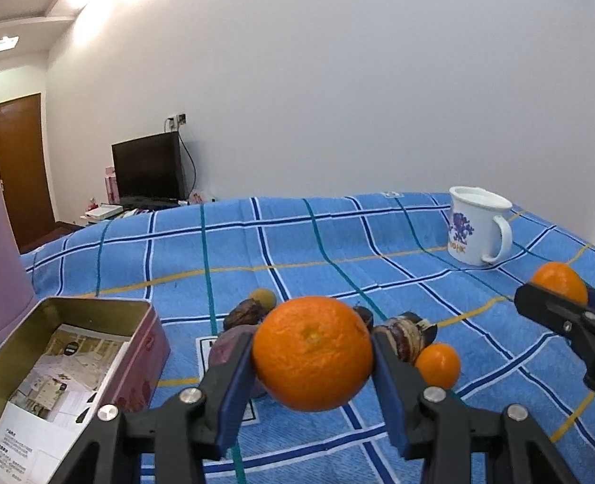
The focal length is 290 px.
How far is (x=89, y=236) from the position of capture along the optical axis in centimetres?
35.1

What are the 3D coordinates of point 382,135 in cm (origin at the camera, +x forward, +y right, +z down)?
(123.1, 38.3, -49.7)

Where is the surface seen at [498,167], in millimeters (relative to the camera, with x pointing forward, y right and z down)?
(1039, 886, -358)

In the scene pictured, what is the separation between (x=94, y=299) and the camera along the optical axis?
0.699ft

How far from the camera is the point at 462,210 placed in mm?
347

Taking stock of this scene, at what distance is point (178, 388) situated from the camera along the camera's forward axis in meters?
0.185

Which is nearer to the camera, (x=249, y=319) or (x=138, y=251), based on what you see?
(x=249, y=319)

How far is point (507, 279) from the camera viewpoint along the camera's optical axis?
31.5cm

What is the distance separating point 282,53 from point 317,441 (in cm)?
157.1

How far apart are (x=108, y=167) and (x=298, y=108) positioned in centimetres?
173.5

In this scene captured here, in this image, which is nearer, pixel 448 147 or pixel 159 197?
pixel 448 147

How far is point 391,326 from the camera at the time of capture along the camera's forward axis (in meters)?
0.197

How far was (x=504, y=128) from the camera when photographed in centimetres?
96.3

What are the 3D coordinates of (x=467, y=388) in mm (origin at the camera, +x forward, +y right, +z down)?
(168, 127, 107)

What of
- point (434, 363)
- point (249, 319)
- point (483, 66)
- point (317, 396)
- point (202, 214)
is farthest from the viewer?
point (483, 66)

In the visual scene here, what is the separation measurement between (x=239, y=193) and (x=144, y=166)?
29.68 inches

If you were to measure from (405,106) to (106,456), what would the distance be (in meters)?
1.384

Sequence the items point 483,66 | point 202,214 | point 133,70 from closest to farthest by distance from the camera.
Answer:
point 202,214
point 483,66
point 133,70

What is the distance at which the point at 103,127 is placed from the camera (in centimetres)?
201.5

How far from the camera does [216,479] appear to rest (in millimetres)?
118

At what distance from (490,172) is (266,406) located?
1.326 metres

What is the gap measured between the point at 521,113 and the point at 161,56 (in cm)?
213.1

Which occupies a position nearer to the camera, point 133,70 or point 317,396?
point 317,396
